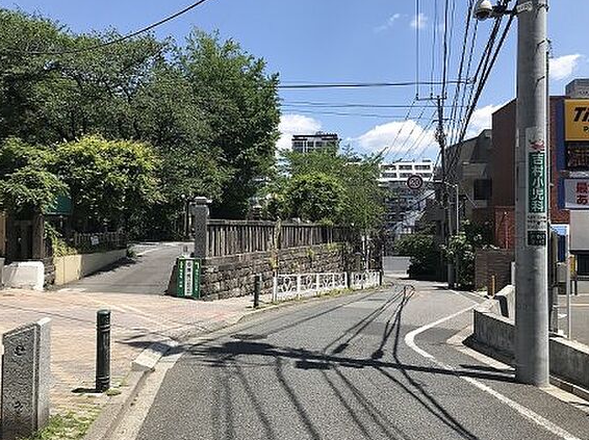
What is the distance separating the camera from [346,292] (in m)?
31.7

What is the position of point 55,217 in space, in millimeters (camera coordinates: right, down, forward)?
(-8982, -78, 23967)

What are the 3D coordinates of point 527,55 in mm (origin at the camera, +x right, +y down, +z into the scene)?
(3281, -2321, 9076)

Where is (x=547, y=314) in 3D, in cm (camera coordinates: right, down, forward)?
(356, 133, 907)

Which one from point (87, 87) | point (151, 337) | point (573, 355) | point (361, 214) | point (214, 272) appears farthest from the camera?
point (361, 214)

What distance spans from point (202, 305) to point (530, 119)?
12.5m

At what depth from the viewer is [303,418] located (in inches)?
260

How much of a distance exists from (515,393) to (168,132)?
32.1m

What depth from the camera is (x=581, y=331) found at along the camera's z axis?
581 inches

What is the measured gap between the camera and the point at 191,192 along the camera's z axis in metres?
38.6

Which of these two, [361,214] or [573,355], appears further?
[361,214]

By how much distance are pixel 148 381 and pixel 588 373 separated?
18.8 feet

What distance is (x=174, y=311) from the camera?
1699cm

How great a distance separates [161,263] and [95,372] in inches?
838

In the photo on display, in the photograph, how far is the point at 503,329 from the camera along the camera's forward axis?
11.5 metres

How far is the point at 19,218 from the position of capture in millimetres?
20345

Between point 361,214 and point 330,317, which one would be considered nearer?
point 330,317

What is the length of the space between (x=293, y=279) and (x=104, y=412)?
19301mm

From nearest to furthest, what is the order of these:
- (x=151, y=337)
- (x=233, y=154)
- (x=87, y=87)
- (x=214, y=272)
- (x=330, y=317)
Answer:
(x=151, y=337)
(x=330, y=317)
(x=214, y=272)
(x=87, y=87)
(x=233, y=154)

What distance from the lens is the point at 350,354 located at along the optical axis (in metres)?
11.1

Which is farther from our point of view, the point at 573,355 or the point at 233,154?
the point at 233,154

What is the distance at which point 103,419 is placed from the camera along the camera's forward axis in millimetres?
6196

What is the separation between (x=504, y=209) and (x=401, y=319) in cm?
2107
